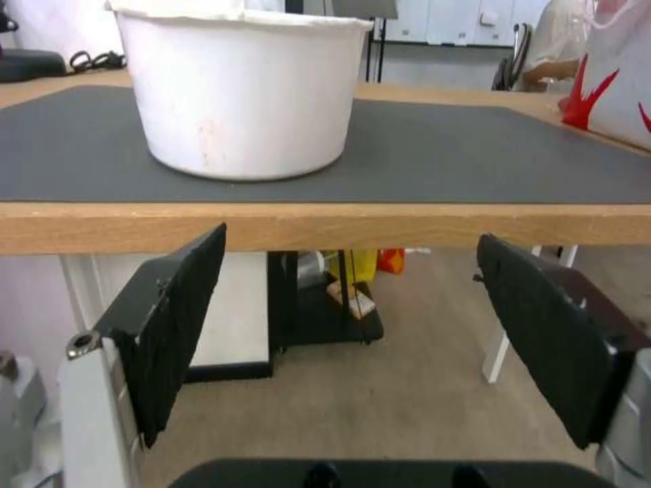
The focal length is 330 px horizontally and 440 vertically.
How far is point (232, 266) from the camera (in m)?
1.024
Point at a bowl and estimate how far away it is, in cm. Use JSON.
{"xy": [241, 85], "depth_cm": 23.7}
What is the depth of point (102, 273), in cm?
93.5
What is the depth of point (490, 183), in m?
0.325
